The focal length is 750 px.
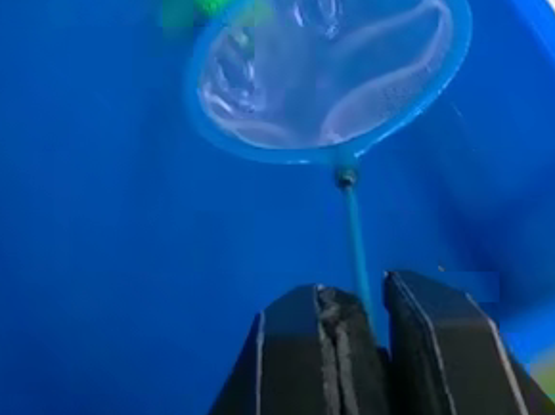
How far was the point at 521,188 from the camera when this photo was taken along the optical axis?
19.9 centimetres

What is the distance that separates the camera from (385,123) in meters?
0.18

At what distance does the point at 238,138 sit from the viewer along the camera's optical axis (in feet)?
0.63

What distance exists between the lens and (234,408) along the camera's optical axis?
6.6cm

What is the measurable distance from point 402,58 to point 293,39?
28 millimetres

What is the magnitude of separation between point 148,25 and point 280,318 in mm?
168

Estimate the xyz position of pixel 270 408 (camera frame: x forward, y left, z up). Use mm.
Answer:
(64, 1, -17)

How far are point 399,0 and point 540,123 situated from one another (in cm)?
4.8

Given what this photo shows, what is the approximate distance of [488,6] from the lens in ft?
0.65

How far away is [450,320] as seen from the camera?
0.07 m

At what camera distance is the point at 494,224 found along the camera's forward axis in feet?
0.69

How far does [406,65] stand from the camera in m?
0.18

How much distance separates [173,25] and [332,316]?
168 millimetres

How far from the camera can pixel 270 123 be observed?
0.630 ft

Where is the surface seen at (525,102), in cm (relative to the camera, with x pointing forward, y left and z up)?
(19.4, -6.5, 2.8)

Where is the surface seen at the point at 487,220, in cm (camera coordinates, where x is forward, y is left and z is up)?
(21.0, -6.0, -0.4)
